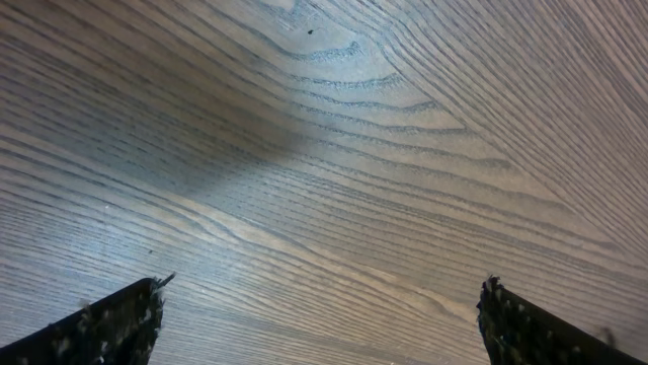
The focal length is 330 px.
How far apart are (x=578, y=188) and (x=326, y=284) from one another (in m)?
0.223

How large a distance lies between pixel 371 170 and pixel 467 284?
0.154 metres

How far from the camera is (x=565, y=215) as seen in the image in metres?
0.281

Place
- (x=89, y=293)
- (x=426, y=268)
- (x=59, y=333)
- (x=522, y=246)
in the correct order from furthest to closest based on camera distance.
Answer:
(x=522, y=246) → (x=426, y=268) → (x=89, y=293) → (x=59, y=333)

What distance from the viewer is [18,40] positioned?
0.454 ft

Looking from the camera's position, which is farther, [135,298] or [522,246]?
[522,246]

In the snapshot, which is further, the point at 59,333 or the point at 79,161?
the point at 79,161

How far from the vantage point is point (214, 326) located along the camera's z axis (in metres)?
0.233

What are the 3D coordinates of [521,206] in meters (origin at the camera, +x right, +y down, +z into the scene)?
(0.157, 0.018, 0.261)

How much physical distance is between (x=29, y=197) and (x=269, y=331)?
172 millimetres

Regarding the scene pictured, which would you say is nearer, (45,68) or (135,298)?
(135,298)

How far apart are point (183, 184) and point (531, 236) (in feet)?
0.910

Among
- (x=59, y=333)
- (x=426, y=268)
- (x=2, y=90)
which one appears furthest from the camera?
(x=426, y=268)

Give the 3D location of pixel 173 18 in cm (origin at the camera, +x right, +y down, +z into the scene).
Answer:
(-7.0, -7.5, 14.9)

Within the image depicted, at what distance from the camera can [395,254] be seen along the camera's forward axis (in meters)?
0.248

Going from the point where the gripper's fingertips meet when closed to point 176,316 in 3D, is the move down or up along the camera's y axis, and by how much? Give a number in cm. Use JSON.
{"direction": "down", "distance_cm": 5.7}

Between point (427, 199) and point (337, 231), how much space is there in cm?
6.8

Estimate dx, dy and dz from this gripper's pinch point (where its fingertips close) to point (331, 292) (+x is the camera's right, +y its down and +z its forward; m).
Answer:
(0.005, 0.048, 0.152)

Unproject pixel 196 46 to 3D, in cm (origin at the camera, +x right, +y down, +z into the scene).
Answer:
(-6.2, -6.6, 15.6)

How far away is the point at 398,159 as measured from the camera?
0.212 m

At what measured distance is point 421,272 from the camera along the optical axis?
0.264m

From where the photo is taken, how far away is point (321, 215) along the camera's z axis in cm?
21.6

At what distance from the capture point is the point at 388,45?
179mm

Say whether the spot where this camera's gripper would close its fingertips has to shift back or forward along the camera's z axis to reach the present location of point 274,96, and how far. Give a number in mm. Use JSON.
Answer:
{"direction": "forward", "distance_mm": 81}

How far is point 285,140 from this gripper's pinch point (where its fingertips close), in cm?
11.1

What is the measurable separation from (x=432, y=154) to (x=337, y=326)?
15.6 centimetres

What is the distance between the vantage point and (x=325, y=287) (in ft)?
0.801
